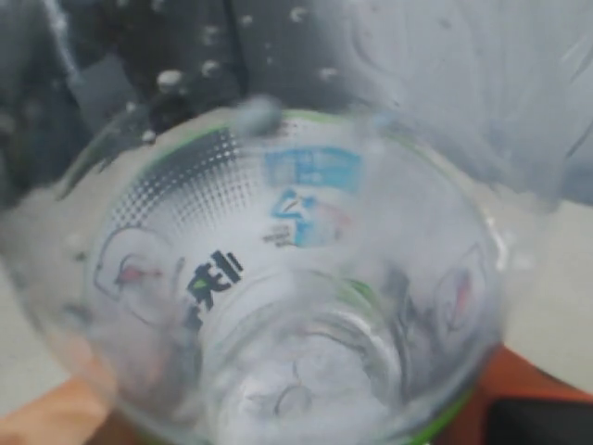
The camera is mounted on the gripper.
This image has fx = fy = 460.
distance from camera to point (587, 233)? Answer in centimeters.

Maybe 48.2 centimeters.

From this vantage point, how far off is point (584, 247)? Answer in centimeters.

It's roughly 46.6 centimeters from the lens.

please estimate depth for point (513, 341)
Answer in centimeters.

About 38.5 centimeters.

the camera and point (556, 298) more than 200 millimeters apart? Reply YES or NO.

YES

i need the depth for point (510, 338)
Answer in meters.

Maybe 0.388 meters.

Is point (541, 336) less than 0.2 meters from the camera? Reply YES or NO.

NO

